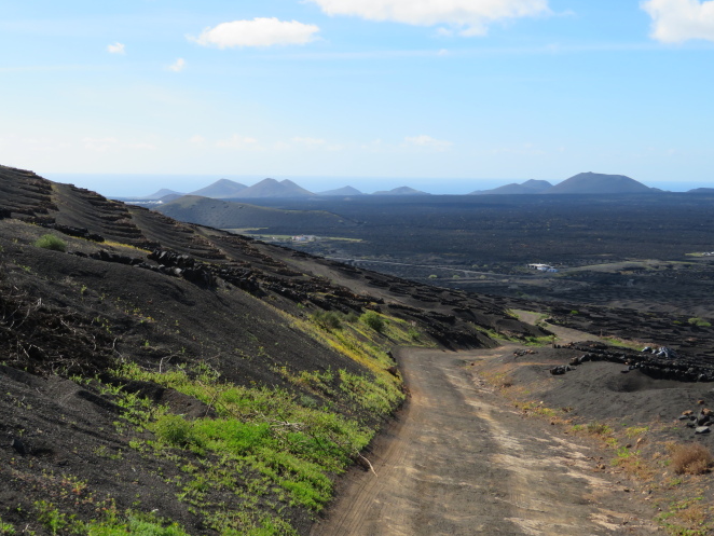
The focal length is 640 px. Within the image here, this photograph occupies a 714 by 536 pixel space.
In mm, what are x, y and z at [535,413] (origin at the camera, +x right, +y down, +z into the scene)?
(7345, 5999, 26229)

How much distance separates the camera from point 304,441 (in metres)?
15.3

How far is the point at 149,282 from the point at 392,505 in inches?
514

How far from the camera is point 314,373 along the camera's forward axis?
76.5ft

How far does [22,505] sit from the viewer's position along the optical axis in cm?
781

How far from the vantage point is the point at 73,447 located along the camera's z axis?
1020 cm

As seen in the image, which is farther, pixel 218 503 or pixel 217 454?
pixel 217 454

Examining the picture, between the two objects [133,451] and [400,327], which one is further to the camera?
[400,327]

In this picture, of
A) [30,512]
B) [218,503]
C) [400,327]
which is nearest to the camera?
[30,512]

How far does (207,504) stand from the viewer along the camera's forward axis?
10398 millimetres

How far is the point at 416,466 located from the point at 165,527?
9.18 meters

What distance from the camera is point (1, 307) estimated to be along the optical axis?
1448 cm

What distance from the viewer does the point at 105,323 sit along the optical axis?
57.7 ft

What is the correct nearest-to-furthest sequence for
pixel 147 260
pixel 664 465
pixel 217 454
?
pixel 217 454 → pixel 664 465 → pixel 147 260

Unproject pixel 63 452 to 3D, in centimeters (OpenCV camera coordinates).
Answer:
(-453, 284, 982)

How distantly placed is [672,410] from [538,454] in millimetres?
4957

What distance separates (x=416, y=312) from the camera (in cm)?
6560

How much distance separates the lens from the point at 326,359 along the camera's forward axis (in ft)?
87.5

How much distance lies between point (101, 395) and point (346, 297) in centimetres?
4796

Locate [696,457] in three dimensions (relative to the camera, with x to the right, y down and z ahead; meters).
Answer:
(8.67, 4.86, 16.28)

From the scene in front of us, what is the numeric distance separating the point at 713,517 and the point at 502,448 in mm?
7286

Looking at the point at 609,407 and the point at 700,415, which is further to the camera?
the point at 609,407

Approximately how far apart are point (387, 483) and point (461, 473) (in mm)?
2610
